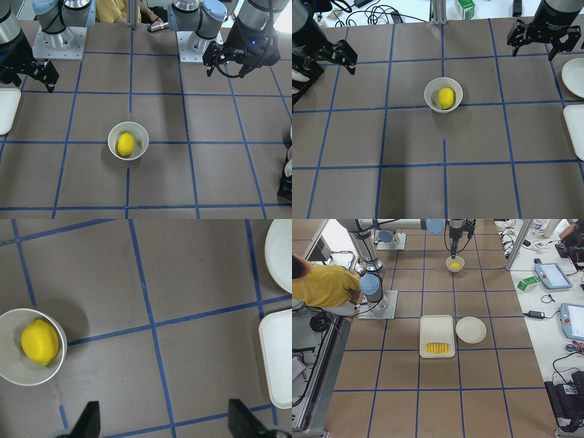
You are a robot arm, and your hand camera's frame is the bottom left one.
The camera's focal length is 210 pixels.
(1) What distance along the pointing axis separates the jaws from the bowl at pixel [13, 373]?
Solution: 0.262 metres
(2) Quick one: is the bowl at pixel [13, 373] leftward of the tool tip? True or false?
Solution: true
